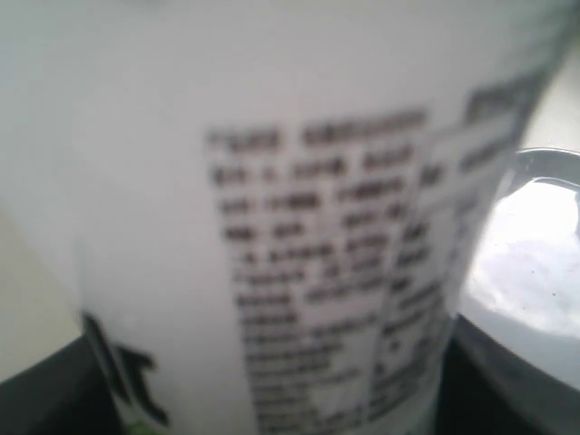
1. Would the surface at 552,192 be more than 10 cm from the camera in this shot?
yep
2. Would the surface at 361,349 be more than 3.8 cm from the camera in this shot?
yep
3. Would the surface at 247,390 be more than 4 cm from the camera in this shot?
yep
